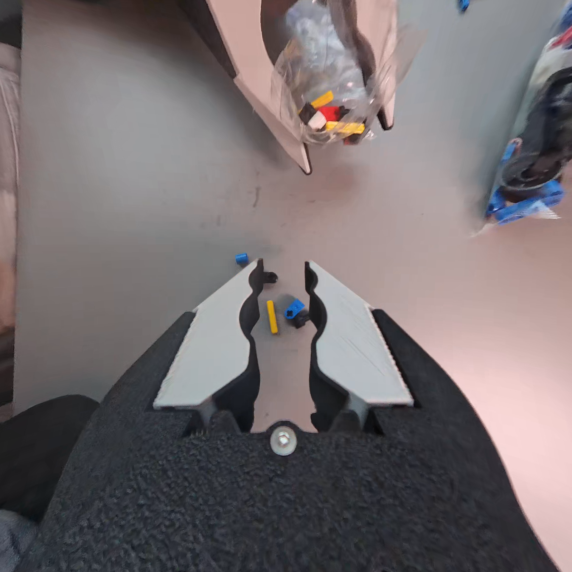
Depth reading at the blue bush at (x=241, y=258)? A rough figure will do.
17 cm
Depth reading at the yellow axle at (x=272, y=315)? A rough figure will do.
17 cm
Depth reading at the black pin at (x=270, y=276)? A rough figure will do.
17 cm
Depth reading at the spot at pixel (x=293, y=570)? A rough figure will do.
4 cm
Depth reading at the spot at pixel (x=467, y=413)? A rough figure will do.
6 cm
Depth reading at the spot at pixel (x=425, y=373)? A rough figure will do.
7 cm
